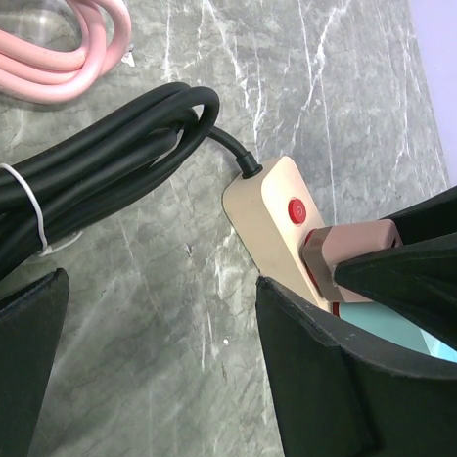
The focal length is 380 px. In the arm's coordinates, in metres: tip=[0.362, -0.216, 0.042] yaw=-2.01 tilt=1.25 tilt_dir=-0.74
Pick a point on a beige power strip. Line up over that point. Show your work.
Beige power strip: pixel (272, 212)
Going straight down, the gripper lands at: (117, 288)
Error right in the image ≈ 0.078 m
Error up in the image ≈ 0.046 m
Image right, in the arm's axes = (cos(yaw), sin(yaw)) = (cos(-2.01), sin(-2.01)) = (-0.425, -0.905)
Image up, in the arm's axes = (-sin(yaw), cos(yaw)) = (0.905, -0.425)
Move = error right * image right + error up * image up = 0.078 * (-0.425, -0.905) + 0.046 * (0.905, -0.425) = (0.008, -0.090) m
New position = tip + move = (0.362, -0.216) + (0.008, -0.090) = (0.370, -0.306) m
Distance to move = sqrt(0.008^2 + (-0.090)^2) = 0.090 m
Lined up before the move (within 0.02 m)? 0.090 >= 0.02, so no
